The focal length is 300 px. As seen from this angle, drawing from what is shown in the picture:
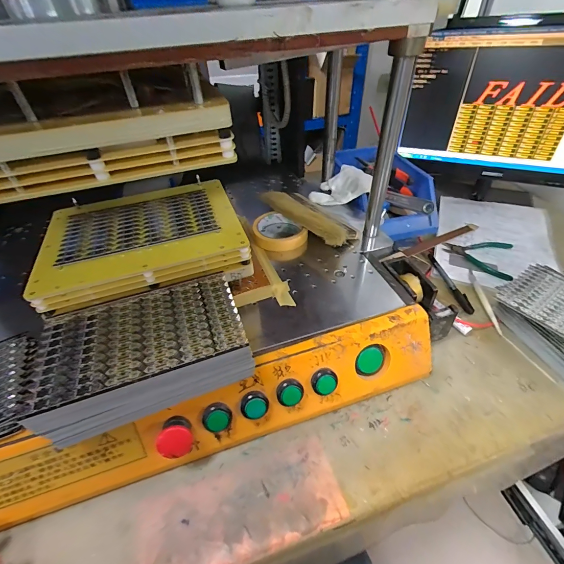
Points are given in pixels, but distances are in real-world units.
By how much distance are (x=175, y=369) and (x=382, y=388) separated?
0.26 m

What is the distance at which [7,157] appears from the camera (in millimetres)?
236

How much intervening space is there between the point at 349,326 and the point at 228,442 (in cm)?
20.0

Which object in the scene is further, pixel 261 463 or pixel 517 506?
pixel 517 506

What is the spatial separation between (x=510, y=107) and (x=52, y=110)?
2.466ft

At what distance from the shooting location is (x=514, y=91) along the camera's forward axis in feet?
1.90

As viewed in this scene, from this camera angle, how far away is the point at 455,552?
2.818 ft

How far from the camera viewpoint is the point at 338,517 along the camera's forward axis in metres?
0.31

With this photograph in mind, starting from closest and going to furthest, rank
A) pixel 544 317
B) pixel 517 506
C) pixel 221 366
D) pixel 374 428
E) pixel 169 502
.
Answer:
pixel 221 366 → pixel 169 502 → pixel 374 428 → pixel 544 317 → pixel 517 506

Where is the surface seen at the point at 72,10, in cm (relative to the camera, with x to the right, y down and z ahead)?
(-19.3, -25.0, 27.9)

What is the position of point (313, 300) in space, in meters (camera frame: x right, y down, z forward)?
(0.044, 0.026, 0.421)

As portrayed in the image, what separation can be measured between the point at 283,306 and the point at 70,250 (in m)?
0.27

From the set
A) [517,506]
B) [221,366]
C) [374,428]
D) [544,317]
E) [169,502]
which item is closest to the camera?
[221,366]

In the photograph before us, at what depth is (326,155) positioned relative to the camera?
1.963 ft

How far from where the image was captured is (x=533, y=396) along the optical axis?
39.3 cm

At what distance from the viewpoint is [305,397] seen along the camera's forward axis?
364 millimetres

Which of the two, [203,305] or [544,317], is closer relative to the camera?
[203,305]

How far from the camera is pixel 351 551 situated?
31.6cm

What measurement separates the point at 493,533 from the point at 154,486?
3.447ft

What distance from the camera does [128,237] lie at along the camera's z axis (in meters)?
0.38

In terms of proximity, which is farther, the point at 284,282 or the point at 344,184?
the point at 344,184

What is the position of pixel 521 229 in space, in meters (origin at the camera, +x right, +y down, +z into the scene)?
(0.509, -0.111, 0.643)

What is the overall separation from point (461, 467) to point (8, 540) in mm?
483
